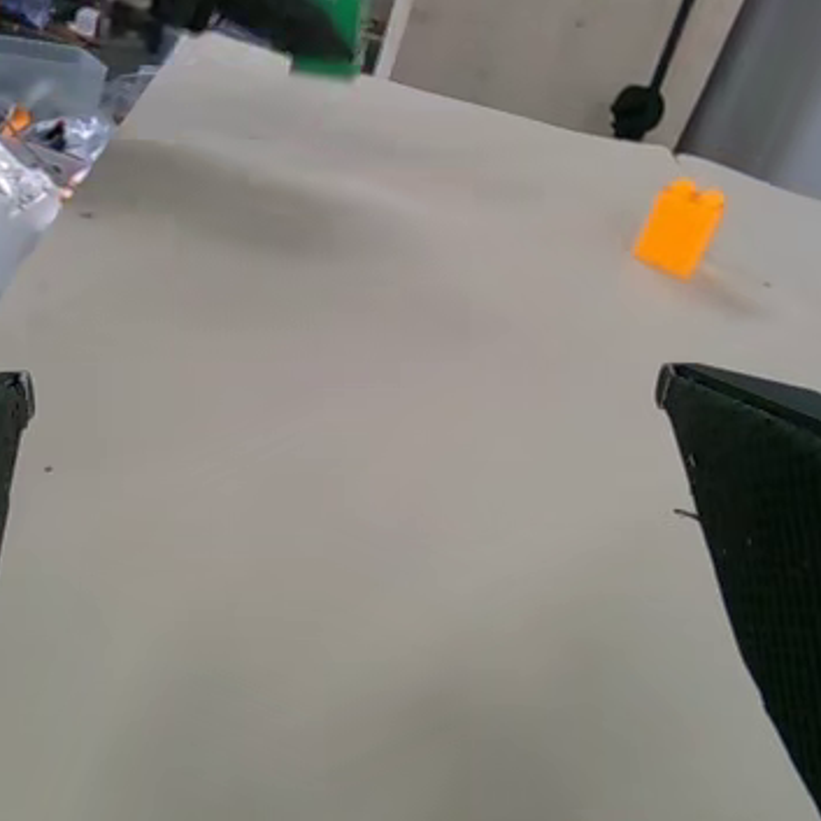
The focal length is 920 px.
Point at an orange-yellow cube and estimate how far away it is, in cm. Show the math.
Position in the image: (682, 226)
Opposite edges: (663, 268), (698, 190)
Size in the image = √((698 - 663)² + (268 - 190)²) = 85 px
True size ≈ 4.6 cm
Depth = focal length × true size / size in the image = 920 × 4.6 / 85 = 49.8 cm
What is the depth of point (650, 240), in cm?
49.0
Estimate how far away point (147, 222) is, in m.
0.370
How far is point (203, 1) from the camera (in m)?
0.409
